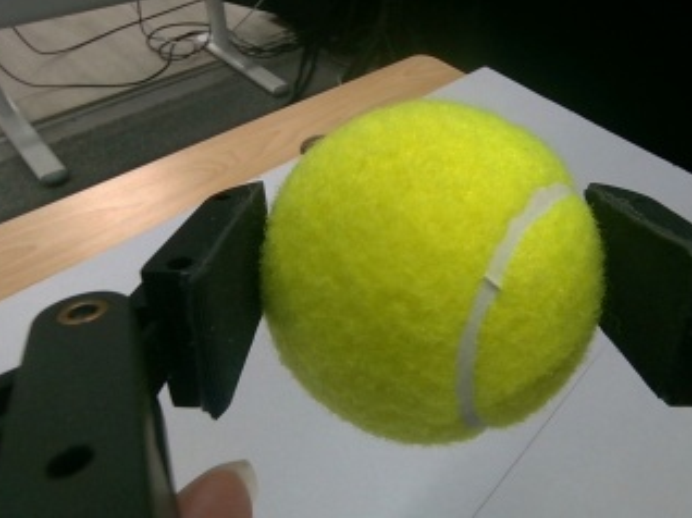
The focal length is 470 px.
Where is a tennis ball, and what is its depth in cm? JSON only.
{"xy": [434, 244], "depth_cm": 7.7}
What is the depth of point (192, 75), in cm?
179.3
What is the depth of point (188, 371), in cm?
8.0
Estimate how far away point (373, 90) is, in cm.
57.5
